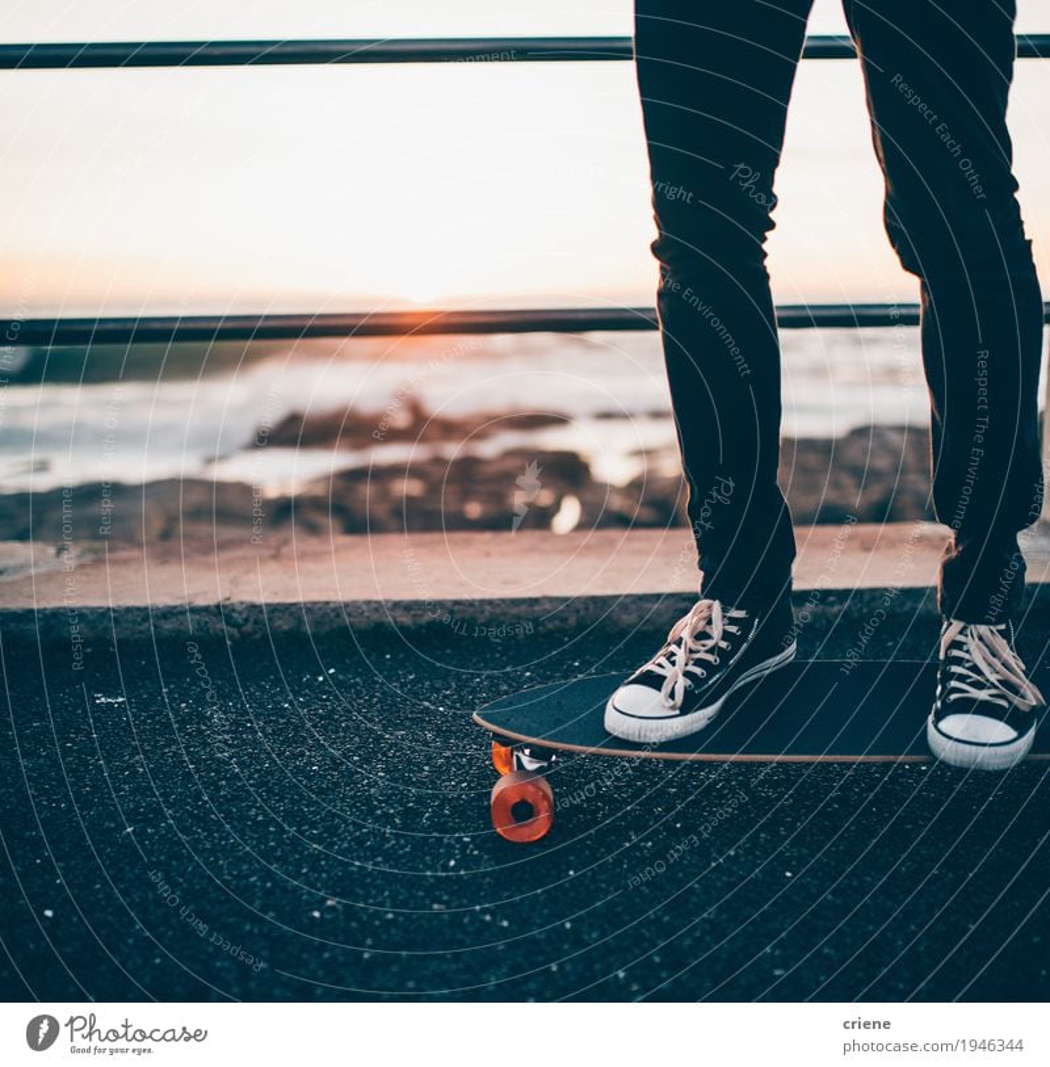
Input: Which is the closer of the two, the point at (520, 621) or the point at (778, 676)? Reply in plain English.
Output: Pretty sure it's the point at (778, 676).
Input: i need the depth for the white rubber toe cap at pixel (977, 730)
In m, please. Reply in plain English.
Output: The camera is 1.42 m from the white rubber toe cap at pixel (977, 730).
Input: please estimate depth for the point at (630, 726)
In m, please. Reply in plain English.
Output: About 1.47 m.
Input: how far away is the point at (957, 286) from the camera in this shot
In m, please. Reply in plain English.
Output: 1.45 m or so.
